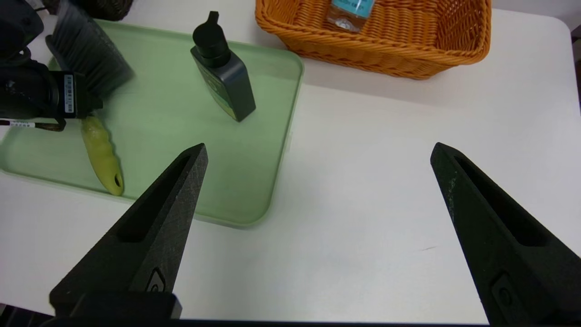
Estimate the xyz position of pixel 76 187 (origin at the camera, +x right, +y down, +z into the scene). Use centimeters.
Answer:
(-28.5, 2.9, 38.5)

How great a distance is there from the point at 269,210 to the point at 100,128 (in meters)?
0.248

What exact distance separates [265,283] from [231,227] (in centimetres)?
8.0

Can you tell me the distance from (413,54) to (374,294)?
28.8 centimetres

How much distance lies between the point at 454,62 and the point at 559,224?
24.2 cm

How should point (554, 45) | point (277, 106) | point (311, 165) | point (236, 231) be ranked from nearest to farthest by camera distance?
point (236, 231) → point (311, 165) → point (277, 106) → point (554, 45)

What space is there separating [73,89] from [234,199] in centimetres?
21.9

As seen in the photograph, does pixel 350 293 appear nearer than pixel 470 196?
No

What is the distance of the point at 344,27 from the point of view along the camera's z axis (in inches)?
17.05

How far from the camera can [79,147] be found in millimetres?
406

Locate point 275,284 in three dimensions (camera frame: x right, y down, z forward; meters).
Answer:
(-0.021, 0.140, 0.345)

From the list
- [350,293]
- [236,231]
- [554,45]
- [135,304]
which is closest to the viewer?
[135,304]

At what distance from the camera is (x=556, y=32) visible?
1.537 feet

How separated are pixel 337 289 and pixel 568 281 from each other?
1.007ft

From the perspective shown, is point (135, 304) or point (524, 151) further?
point (524, 151)

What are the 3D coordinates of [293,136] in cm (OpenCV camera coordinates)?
(0.1, -4.0, 41.0)

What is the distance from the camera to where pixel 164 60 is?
45.5 centimetres

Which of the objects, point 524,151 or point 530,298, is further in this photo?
point 524,151

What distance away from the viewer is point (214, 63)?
1.041ft

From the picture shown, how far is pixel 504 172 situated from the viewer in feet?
1.275

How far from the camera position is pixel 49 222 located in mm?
373

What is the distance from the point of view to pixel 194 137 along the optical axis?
0.409 metres

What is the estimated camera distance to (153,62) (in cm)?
45.3
